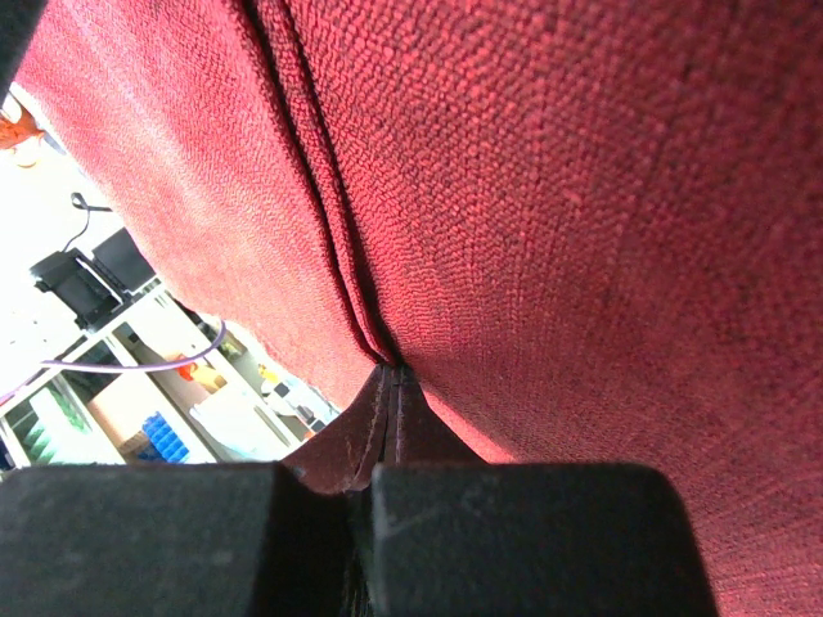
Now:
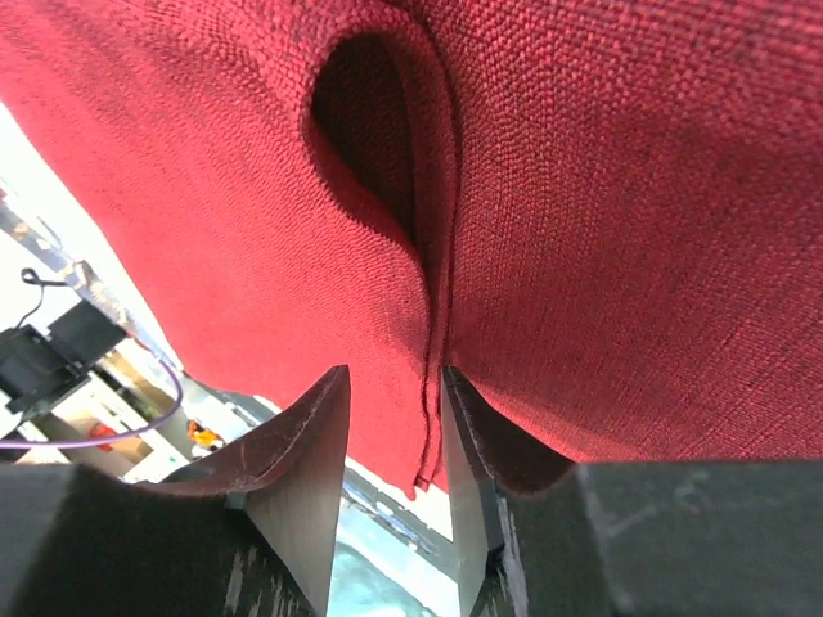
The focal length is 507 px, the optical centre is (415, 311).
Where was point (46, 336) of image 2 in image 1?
[92, 260]
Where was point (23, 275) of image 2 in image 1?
[73, 199]
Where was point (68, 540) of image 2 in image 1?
on the gripper
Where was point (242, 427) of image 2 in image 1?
[278, 365]
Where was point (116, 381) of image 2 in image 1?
[197, 316]
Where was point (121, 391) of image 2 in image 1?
[201, 326]
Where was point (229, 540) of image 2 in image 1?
on the gripper
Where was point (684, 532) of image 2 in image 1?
on the gripper
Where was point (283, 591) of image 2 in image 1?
on the gripper
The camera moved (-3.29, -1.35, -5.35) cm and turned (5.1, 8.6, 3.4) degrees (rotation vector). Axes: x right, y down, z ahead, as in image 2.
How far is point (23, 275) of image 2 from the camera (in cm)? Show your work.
Same point in image 1: (73, 199)
Lens distortion: small
With the camera's turn undone = (73, 199) rotated by (-5.1, -8.6, -3.4) degrees = (-50, 260)
Parallax in x = -50 − 23 = -73 px
Pixels from centre = -50 − 415 = -465 px
Depth = (focal length × move right − pixels from centre × move ahead) ÷ parallax = (507 × (-3.29) − (-465) × (-5.35)) ÷ (-73) = (-1668.03 − 2487.75) ÷ (-73) = -4155.78 ÷ (-73) = 56.9 cm
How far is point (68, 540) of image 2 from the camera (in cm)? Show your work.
Same point in image 1: it moves with the camera, so can't triangulate
Estimated depth ≈ 3.4 cm
